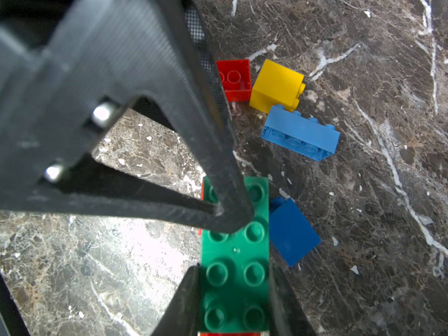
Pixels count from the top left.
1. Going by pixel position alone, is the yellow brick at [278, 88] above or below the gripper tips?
above
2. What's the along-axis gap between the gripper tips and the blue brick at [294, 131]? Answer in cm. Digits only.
10.4
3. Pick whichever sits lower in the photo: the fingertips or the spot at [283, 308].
the spot at [283, 308]
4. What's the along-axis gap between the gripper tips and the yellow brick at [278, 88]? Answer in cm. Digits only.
12.7
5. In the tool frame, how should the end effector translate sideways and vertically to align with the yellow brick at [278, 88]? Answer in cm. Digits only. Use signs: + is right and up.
[4.2, 6.1]
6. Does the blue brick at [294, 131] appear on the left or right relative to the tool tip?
right
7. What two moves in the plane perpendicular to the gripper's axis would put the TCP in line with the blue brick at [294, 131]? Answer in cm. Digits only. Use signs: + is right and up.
[5.4, 3.0]
